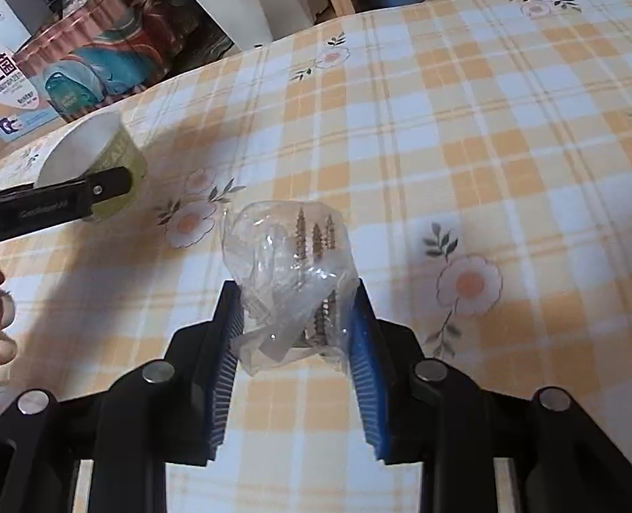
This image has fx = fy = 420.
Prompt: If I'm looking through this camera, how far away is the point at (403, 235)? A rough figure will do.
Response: approx. 21 cm

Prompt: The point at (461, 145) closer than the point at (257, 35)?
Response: yes

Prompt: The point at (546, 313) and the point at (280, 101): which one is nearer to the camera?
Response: the point at (546, 313)

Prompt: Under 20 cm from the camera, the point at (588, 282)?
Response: yes

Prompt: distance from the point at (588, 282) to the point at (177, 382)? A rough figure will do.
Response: approx. 17 cm

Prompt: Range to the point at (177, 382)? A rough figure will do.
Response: approx. 8 cm

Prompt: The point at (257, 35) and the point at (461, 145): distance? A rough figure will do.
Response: approx. 29 cm

